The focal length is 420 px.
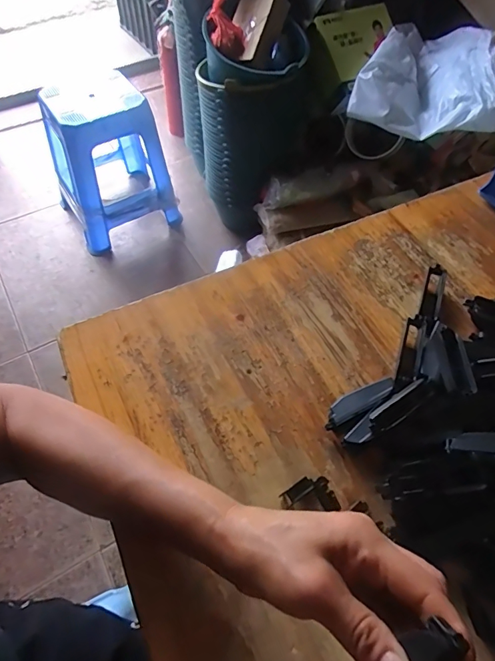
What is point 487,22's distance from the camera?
3.895 feet

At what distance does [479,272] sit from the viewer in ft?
1.544

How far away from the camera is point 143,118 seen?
122.2cm

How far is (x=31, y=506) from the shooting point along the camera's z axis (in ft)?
3.240

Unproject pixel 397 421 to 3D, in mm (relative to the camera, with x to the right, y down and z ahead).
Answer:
(121, 73, 350)

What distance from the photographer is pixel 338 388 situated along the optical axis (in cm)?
39.0

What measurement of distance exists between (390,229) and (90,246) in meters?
1.177

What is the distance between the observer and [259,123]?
1193 millimetres

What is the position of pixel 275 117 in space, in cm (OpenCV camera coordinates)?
(8.2, -62.5, 122.3)

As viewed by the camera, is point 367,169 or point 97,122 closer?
point 97,122

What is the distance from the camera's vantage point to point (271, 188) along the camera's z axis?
1271 millimetres

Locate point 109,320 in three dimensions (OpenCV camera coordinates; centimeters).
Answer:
(-13.7, -1.0, 40.9)

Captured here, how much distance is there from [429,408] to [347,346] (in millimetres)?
93

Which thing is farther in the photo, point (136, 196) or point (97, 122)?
point (136, 196)

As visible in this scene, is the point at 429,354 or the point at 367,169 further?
the point at 367,169

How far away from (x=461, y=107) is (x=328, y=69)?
1.254ft

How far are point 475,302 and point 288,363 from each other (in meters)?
0.187

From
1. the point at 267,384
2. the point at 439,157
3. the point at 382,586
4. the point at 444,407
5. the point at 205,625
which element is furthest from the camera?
the point at 439,157

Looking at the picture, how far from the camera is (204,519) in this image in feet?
0.815

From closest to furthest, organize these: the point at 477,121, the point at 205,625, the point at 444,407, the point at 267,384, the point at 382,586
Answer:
the point at 382,586 < the point at 205,625 < the point at 444,407 < the point at 267,384 < the point at 477,121

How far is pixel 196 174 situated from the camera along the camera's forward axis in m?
1.731

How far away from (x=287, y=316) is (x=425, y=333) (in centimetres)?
13.0

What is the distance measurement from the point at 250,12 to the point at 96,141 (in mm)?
539
